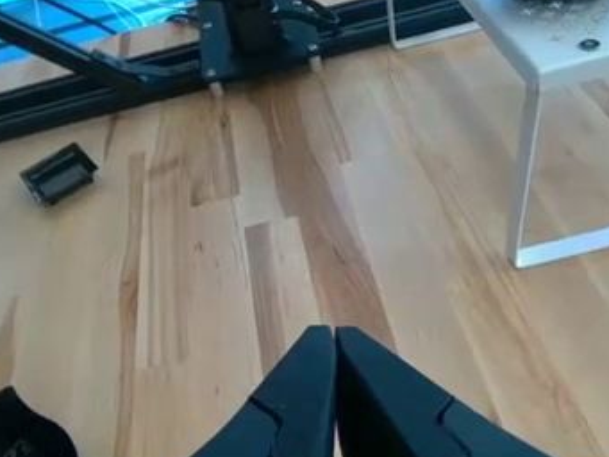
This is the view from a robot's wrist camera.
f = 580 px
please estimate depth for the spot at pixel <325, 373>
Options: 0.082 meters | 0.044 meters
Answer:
0.082 meters
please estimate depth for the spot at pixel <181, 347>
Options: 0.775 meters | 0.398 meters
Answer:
0.398 meters
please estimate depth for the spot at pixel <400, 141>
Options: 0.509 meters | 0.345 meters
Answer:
0.509 meters
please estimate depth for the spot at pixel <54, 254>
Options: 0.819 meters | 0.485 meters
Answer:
0.485 meters
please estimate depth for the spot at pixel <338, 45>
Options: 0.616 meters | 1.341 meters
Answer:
0.616 meters
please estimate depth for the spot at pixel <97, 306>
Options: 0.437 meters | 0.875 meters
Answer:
0.437 meters
